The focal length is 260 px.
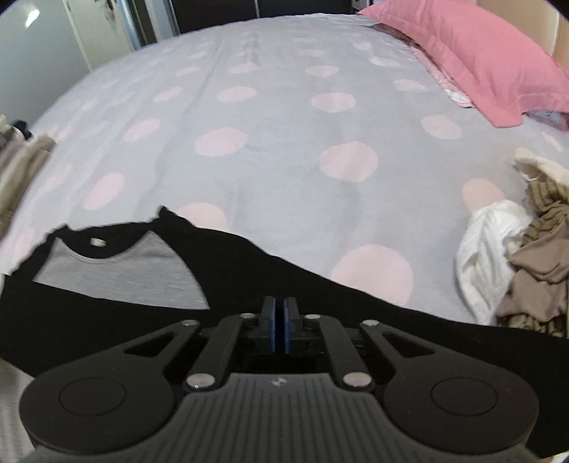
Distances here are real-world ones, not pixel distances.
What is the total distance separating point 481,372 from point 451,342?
0.11 meters

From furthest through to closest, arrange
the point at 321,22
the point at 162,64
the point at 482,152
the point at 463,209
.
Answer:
the point at 321,22 > the point at 162,64 > the point at 482,152 > the point at 463,209

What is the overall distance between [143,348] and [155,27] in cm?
247.5

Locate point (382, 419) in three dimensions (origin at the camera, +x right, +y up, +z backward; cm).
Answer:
(2.1, -3.6, -4.2)

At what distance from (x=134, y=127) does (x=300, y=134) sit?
314 mm

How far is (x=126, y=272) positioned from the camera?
226mm

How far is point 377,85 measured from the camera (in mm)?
405

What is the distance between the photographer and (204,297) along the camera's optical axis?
0.20 metres

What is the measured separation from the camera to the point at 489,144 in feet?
0.97

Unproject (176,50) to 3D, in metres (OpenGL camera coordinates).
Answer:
(-0.376, 0.702, -0.756)

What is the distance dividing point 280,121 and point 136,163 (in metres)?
0.22

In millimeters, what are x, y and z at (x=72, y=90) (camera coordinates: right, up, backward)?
(-990, 719, -846)

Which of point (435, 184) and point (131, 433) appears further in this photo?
point (435, 184)

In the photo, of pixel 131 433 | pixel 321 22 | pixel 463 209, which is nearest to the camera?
pixel 131 433

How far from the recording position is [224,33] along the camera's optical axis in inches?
31.65

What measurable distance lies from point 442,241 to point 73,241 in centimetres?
39.5

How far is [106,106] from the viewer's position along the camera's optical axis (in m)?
0.53

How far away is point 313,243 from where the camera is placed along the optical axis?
23.3 cm

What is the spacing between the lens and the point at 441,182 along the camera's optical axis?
259 millimetres

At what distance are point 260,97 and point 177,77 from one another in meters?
0.30

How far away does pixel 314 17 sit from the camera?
871mm

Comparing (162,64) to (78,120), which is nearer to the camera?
(78,120)

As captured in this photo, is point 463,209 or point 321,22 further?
point 321,22
